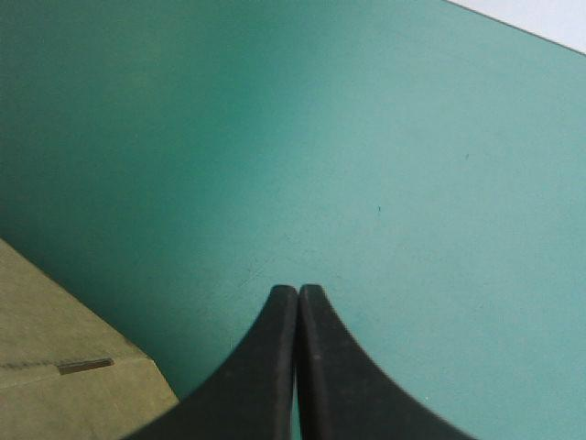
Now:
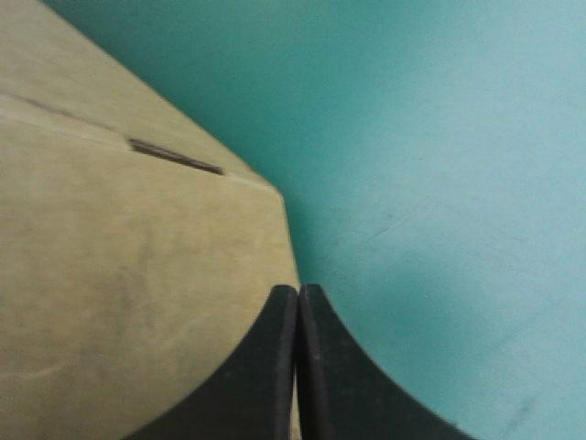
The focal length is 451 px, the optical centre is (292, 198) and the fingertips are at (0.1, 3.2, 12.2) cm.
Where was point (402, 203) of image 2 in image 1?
[257, 259]
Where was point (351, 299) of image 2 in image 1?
[222, 340]
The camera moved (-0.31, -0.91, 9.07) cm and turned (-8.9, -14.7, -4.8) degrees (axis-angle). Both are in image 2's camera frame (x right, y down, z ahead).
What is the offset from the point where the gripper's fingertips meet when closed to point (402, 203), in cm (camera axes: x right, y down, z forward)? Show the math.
Match in image 1: (257, 259)
Lens distortion: small
Corrected for the turn = (257, 259) rotated by (8.9, 14.7, 4.8) degrees = (371, 190)
Shift in x = 371 − 402 = -31 px
Pixels from centre = 371 − 292 = 79 px
Depth = (focal length × move right − pixels from centre × move ahead) / shift = (451 × (-0.31) − 79 × 9.07) / (-31) = (-139.81 − 716.53) / (-31) = -856.34 / (-31) = 27.6 cm
Right of the camera = (x − centre x) × depth / focal length = (402 − 292) × 27.6 / 451 = 6.7 cm
Down from the camera = (y − centre y) × depth / focal length = (203 − 198) × 27.6 / 451 = 0.3 cm
Offset = (right, down, depth) − fingertips = (6.7, 0.3, 27.6) − (0.1, 3.2, 12.2) = (6.6, -2.9, 15.4) cm
Would the fingertips close on that exact spot? no
